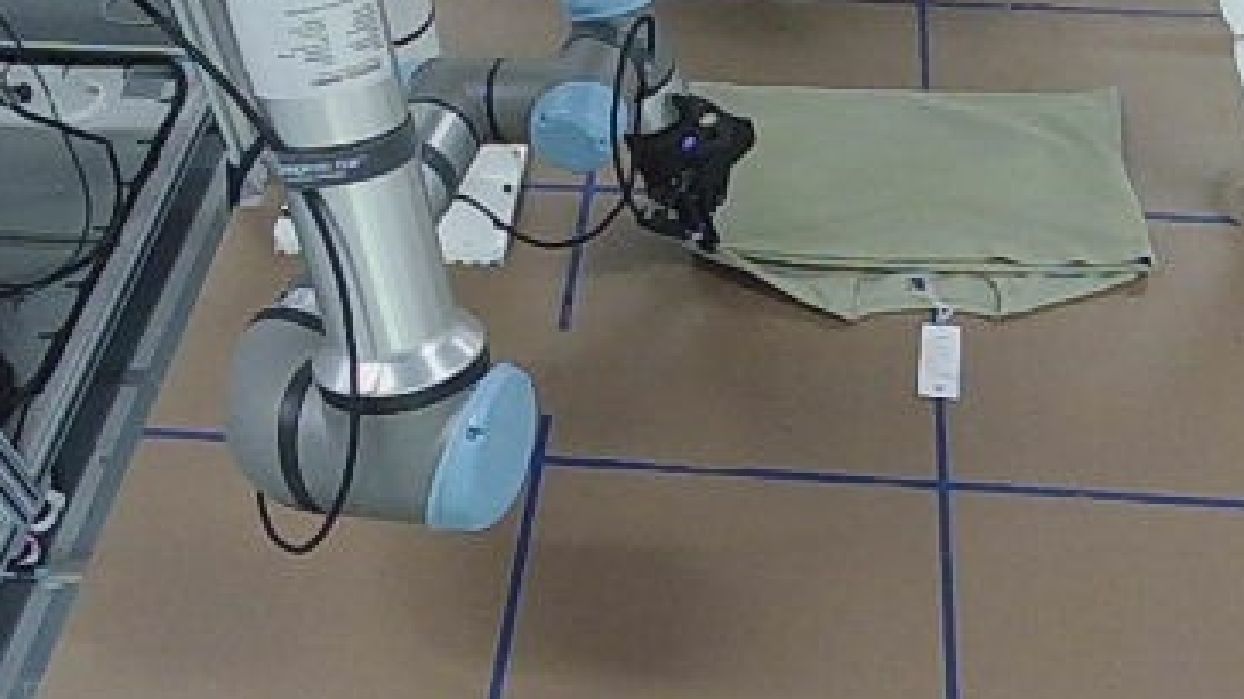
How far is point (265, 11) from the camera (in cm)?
68.1
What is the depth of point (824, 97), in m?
1.554
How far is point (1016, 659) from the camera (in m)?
1.121
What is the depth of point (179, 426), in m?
1.269
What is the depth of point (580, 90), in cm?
107.4
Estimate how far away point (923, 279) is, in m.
1.392
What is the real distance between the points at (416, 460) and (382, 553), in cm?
38.1
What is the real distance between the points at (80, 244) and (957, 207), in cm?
178.3
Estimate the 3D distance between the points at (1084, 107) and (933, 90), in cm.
18.3
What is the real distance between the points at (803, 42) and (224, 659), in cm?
105.9
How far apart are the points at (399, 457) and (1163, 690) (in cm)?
69.0
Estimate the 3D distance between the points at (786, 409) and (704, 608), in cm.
24.8
